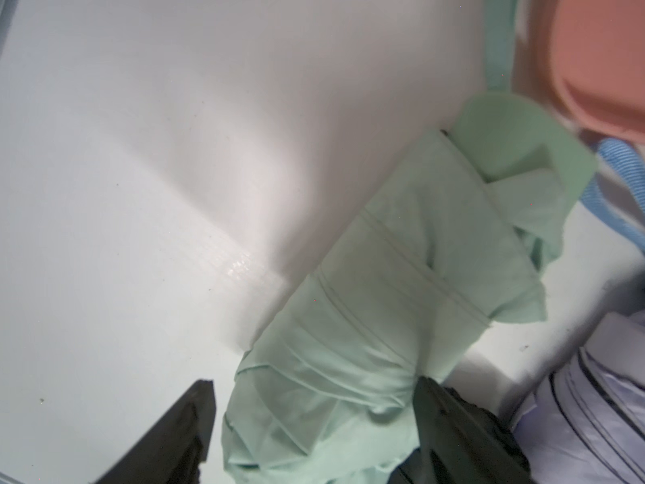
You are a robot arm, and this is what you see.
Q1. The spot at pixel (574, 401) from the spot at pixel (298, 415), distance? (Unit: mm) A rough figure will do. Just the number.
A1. 136

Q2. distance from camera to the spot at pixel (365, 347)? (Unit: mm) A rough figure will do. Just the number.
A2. 102

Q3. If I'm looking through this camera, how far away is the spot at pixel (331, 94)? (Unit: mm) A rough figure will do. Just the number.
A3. 111

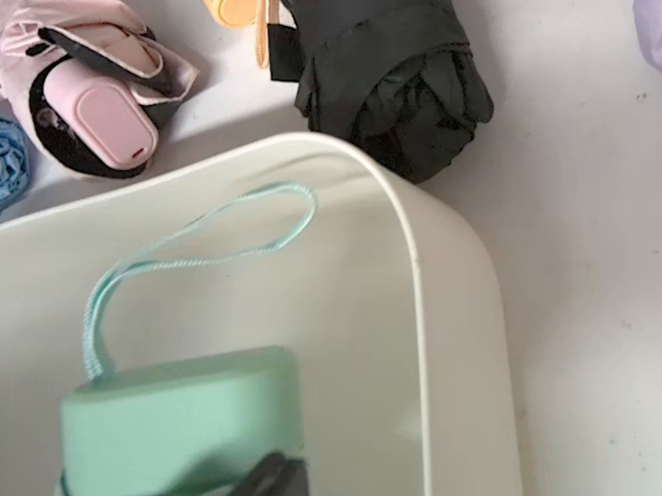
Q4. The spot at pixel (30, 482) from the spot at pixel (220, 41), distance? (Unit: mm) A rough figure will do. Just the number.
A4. 223

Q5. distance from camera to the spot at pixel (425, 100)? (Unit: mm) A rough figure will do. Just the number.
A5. 203

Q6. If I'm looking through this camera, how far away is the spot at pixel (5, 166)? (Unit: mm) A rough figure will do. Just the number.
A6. 409

